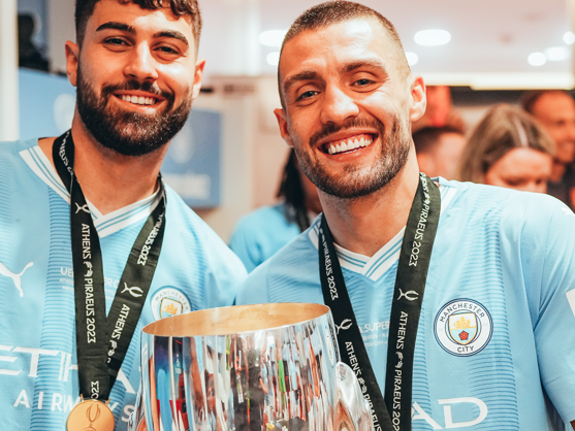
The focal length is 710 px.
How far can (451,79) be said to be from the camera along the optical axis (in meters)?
4.39

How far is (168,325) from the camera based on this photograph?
3.49 feet

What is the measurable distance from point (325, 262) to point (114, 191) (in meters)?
0.51

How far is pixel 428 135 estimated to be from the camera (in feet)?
12.6

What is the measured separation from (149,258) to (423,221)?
599 mm

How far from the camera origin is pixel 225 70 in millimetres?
4790

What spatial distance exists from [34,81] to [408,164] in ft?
6.43

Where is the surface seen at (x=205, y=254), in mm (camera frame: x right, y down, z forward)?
(-193, 91, 1682)

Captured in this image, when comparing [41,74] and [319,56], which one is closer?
[319,56]

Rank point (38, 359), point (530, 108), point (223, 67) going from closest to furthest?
point (38, 359), point (530, 108), point (223, 67)

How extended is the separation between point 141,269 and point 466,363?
2.30 ft

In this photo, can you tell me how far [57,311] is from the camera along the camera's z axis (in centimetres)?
143

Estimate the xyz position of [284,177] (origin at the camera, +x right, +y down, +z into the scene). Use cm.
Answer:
(-1, -17, 316)

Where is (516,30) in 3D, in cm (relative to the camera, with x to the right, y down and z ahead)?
(144, -116, 446)

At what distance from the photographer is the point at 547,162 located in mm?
2850

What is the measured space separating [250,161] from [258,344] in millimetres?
3923

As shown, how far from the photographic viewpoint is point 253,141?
4.67m

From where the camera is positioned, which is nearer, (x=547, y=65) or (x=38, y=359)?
(x=38, y=359)

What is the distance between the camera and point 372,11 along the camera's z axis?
4.88ft

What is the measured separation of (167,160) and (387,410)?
321 centimetres

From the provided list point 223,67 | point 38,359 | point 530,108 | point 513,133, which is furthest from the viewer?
point 223,67

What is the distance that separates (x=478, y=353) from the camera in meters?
1.31

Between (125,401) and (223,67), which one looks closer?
(125,401)
